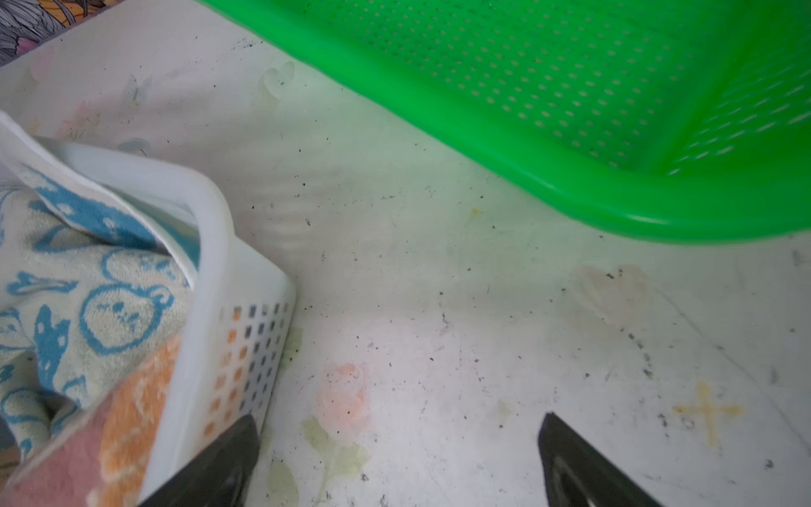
How far is the green basket near [638, 108] beyond where the jaws currently end, along the gripper axis? -> Around 123 millimeters to go.
Looking at this wrist-camera photo, should the end effector go up or down to be pointed right at the green basket near [638, 108]? -> Shift up, then it points at the green basket near [638, 108].
How far is the white basket near [238, 321] from where the fingertips are? -> Looks like 105 millimeters.
Determine if the green basket near [638, 108] is positioned left of the end effector. Write 1 for yes and 0 for no. -> 0
